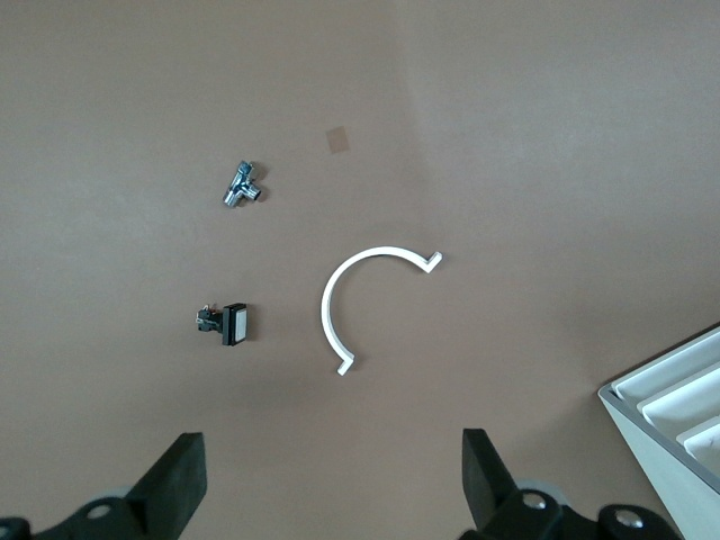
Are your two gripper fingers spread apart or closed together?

They are spread apart.

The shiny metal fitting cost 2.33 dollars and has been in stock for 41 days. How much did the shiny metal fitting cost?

2.33 dollars

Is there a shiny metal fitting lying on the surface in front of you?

Yes, there is.

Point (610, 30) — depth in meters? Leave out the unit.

0.507

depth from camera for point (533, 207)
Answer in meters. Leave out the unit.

0.537

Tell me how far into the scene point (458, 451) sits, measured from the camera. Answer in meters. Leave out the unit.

0.580

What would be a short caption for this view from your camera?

Small parts scattered on a plain brownish surface

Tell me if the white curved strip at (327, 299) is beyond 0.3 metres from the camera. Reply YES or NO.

YES

